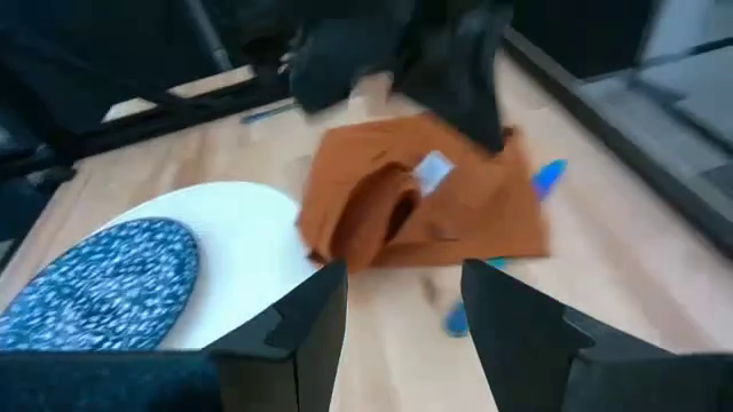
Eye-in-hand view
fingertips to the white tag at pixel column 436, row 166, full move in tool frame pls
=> Right by 6.3 cm; down by 4.5 cm; forward by 29.9 cm
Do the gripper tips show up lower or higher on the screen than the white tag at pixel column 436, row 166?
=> Lower
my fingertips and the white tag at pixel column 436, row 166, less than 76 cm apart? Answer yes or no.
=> Yes
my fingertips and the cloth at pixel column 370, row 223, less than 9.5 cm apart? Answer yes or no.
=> No
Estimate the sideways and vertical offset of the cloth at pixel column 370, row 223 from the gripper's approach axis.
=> Left by 1.0 cm; down by 7.7 cm
